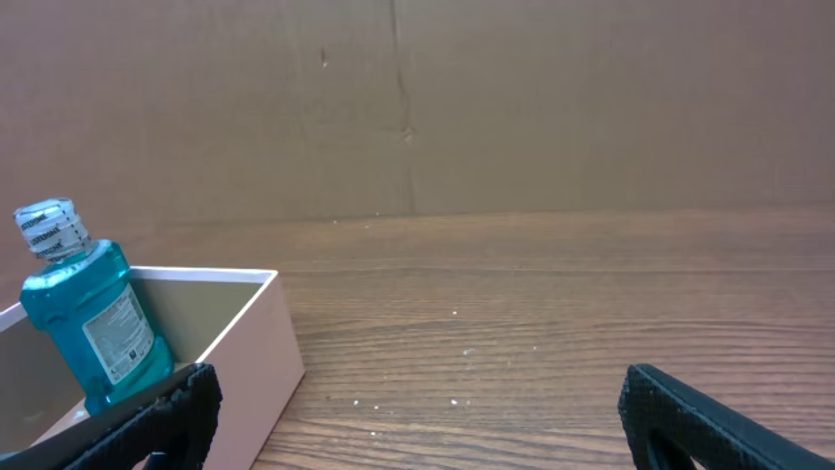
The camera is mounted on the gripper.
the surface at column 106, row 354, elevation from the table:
68 millimeters
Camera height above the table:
258 millimeters
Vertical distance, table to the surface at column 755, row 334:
0 millimeters
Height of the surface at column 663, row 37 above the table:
217 millimeters
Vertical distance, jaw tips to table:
185 millimeters
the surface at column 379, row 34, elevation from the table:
252 millimeters
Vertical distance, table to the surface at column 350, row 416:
0 millimeters
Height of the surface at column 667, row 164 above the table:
62 millimeters
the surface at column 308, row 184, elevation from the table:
59 millimeters
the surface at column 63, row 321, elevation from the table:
106 millimeters
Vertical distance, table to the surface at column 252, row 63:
233 millimeters
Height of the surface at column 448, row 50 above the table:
225 millimeters
